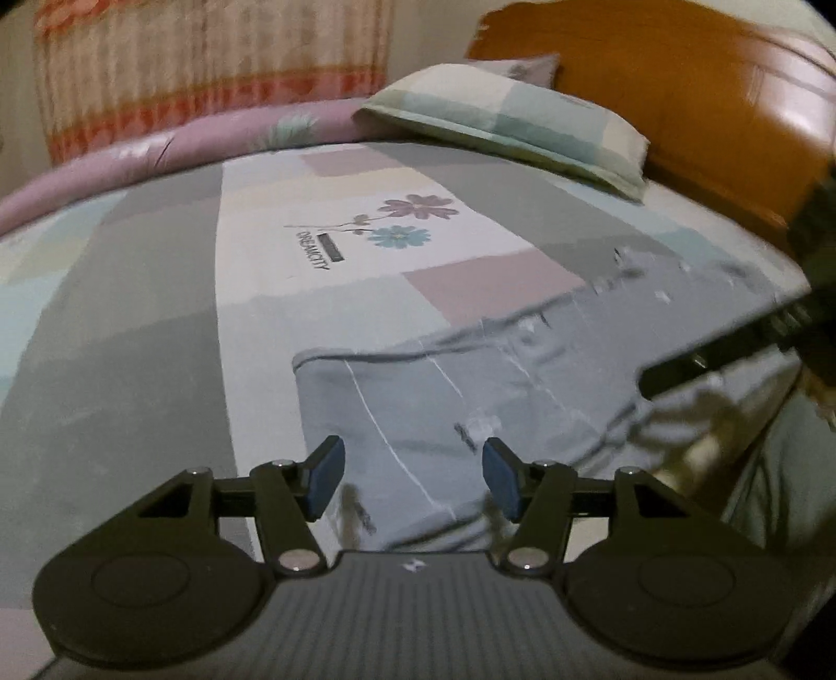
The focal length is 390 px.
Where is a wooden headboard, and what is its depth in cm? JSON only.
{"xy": [698, 107], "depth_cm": 68.4}
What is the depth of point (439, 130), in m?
0.824
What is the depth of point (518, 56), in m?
1.229
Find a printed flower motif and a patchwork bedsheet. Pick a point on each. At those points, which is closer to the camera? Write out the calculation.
Printed flower motif: pixel (398, 237), depth ≈ 43.4 cm
Patchwork bedsheet: pixel (161, 308), depth ≈ 30.5 cm
Depths: 30.5 < 43.4
Closer to the camera: patchwork bedsheet
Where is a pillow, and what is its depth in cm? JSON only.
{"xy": [463, 104], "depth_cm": 76.9}
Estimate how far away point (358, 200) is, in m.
0.530
